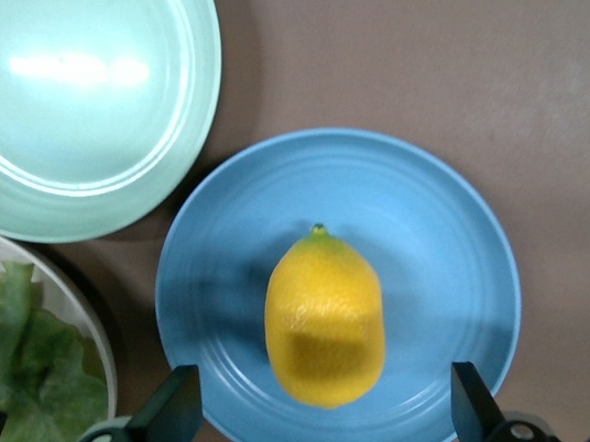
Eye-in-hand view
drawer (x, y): Can't see any drawer.
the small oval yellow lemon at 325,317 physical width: 5.6 centimetres.
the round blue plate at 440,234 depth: 23.6 centimetres.
